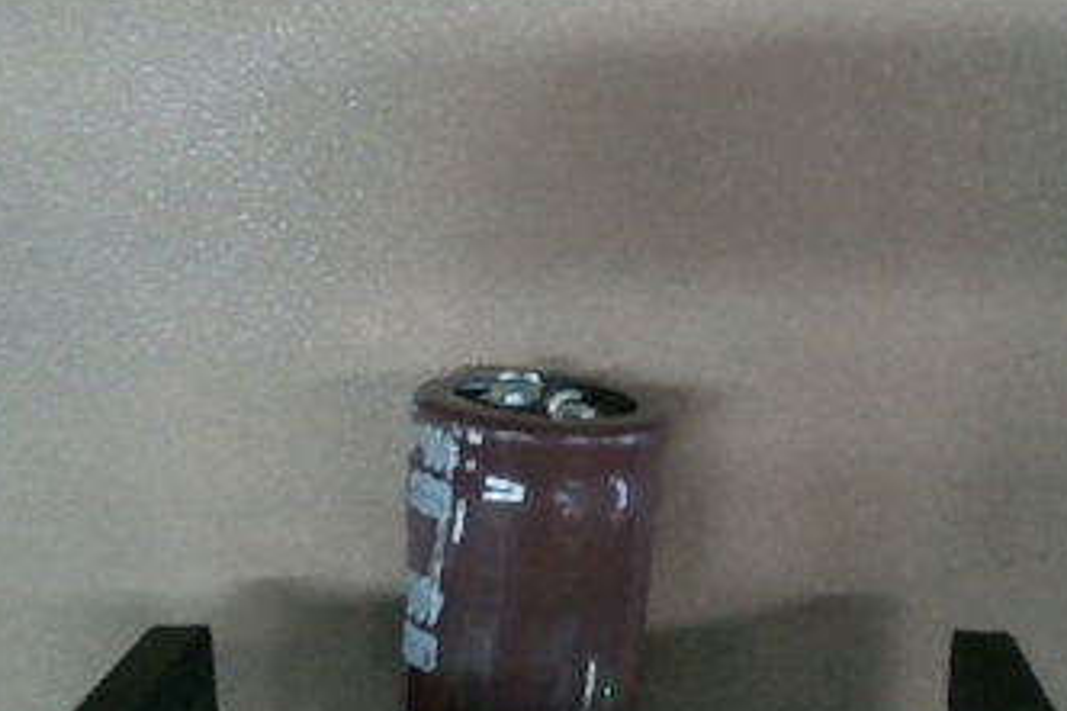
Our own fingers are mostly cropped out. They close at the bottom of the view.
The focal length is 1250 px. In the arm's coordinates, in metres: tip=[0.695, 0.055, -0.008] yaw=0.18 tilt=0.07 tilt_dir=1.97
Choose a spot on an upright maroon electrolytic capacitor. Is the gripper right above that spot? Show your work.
Upright maroon electrolytic capacitor: pixel (512, 709)
Spot straight below the gripper: (581, 697)
Error right in the image ~ -0.005 m
Error up in the image ~ 0.011 m
Image right, in the arm's axes = (cos(yaw), sin(yaw)) = (cos(0.18), sin(0.18)) = (0.984, 0.179)
Image up, in the arm's axes = (-sin(yaw), cos(yaw)) = (-0.179, 0.984)
Move = error right * image right + error up * image up = -0.005 * (0.984, 0.179) + 0.011 * (-0.179, 0.984) = (-0.007, 0.010) m
Goal = tip + move = (0.695, 0.055) + (-0.007, 0.010) = (0.688, 0.065) m
Distance to move = sqrt((-0.007)**2 + 0.010**2) = 0.012 m
Lined up (within 0.02 m)? 0.012 < 0.02, so yes
